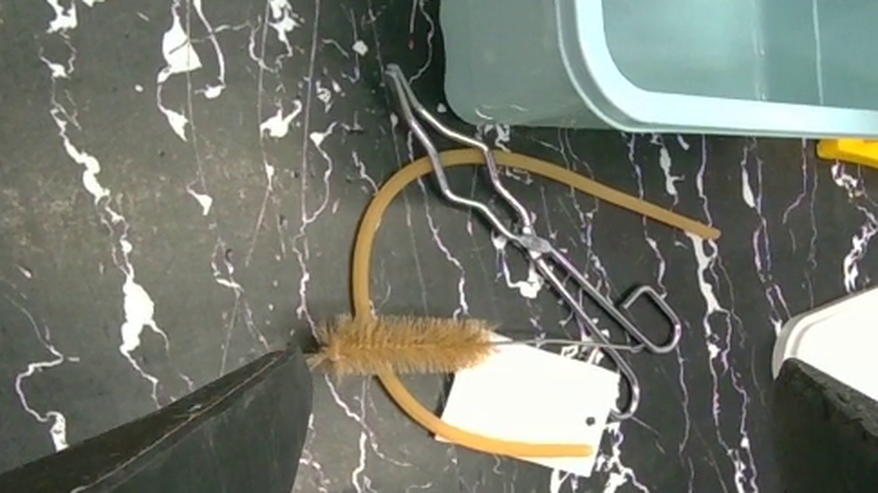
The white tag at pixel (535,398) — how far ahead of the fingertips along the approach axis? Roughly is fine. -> 13 centimeters
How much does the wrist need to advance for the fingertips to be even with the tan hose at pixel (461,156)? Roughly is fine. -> 21 centimeters
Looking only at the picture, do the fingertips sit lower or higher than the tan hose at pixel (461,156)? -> lower
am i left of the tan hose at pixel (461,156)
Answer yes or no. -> no
